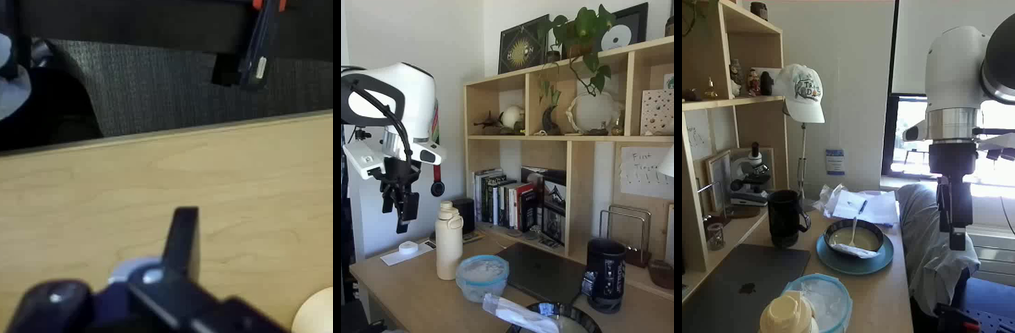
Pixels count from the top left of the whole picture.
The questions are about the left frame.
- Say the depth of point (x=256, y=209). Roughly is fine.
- 470 mm.
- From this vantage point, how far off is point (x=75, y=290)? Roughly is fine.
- 112 mm.
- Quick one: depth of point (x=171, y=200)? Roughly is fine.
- 456 mm.
